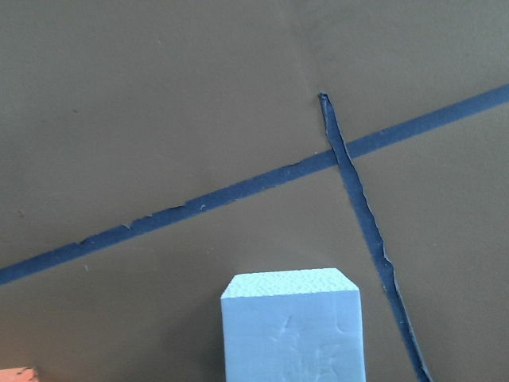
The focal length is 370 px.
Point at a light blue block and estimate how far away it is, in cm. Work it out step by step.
Position in the image: (292, 322)
Endpoints: (224, 332), (361, 324)
Size in pixels = √((361 − 224)² + (332 − 324)²) = 137 px
Actual size ≈ 5.7 cm
Distance from the camera = focal length × actual size / size in pixels = 370 × 5.7 / 137 = 15.4 cm
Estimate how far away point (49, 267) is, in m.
0.223
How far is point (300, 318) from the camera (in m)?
0.155
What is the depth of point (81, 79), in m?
0.226
